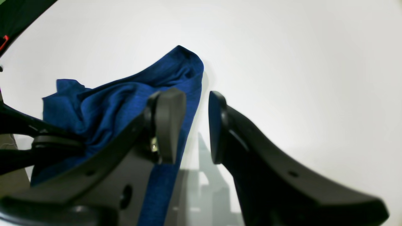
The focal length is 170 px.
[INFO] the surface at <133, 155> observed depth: 71 mm
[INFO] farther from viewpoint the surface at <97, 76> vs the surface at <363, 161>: The surface at <97, 76>
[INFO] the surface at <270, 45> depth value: 226 mm
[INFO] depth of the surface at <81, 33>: 282 mm
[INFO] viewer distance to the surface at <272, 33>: 230 mm
